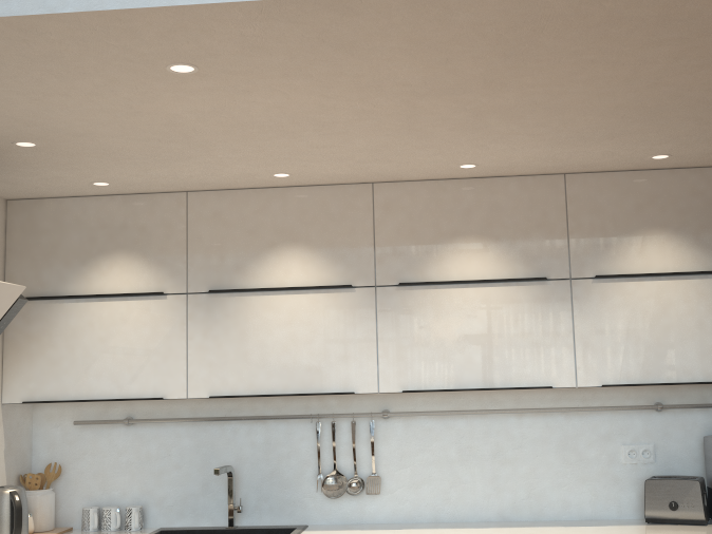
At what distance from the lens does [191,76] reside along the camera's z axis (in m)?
2.73

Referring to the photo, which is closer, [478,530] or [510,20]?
[510,20]

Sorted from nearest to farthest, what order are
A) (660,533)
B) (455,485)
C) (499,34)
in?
(499,34) < (660,533) < (455,485)

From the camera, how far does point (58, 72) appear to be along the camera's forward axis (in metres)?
2.67

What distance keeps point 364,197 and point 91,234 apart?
1.28m

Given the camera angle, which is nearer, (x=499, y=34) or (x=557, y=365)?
(x=499, y=34)

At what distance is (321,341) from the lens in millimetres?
4179

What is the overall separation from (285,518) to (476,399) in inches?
41.6

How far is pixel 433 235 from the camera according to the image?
4.17 meters

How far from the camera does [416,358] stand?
4120mm

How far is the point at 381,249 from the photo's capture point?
4.20m

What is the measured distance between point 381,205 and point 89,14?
6.98ft

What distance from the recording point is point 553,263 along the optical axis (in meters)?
4.10

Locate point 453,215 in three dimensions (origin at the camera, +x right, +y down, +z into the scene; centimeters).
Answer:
(44, -23, 417)

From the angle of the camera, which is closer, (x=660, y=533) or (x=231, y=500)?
(x=660, y=533)

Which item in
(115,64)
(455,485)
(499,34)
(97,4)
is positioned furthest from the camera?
(455,485)

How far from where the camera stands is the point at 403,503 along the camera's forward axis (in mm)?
4366

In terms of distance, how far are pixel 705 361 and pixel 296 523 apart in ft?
6.55

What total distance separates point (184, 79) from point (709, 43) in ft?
4.89

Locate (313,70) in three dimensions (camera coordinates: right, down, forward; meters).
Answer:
(-0.12, -0.57, 2.69)

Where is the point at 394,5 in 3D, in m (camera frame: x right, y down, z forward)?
(0.09, -0.63, 2.24)

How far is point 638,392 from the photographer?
4.30 metres

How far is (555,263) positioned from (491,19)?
1939 mm
